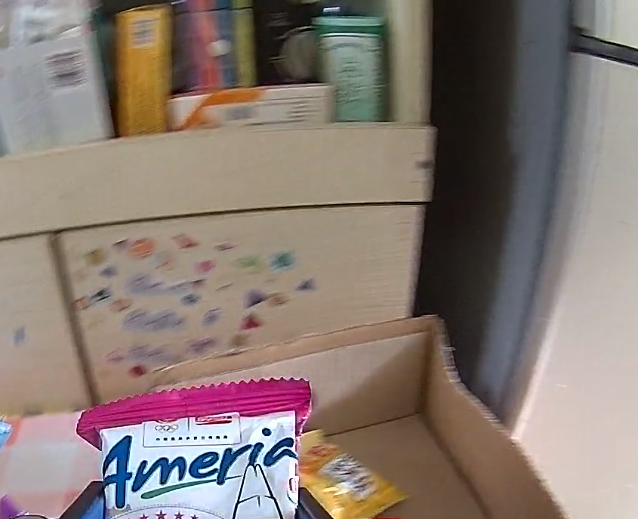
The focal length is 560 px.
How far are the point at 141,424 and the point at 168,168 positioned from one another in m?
0.258

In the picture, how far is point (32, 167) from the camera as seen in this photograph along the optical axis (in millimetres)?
336

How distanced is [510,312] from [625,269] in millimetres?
124

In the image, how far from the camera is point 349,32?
386 millimetres

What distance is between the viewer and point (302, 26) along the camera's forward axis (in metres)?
0.418

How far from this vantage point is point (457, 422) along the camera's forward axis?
1.150 feet

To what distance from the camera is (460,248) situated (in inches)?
20.29

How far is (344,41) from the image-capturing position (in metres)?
0.387

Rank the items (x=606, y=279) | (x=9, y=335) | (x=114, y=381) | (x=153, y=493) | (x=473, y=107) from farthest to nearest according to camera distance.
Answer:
1. (x=473, y=107)
2. (x=114, y=381)
3. (x=9, y=335)
4. (x=606, y=279)
5. (x=153, y=493)

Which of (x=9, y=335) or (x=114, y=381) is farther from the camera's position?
(x=114, y=381)

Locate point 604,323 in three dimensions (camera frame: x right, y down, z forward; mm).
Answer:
(205, 35, 363)

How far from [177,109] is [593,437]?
1.361ft

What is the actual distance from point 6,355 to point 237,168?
0.233 metres

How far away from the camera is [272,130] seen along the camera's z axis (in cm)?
36.7

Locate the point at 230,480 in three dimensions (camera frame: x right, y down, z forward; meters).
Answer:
(-0.019, 0.050, 0.120)

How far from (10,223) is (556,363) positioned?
39.5 cm

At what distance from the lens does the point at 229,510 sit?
0.115 metres

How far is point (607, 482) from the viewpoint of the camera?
1.515 feet

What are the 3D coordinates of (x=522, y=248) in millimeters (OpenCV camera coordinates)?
(161, -14, 425)

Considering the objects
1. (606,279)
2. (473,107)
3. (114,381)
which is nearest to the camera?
(606,279)

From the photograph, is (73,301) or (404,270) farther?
(404,270)

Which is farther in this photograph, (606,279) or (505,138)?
(505,138)
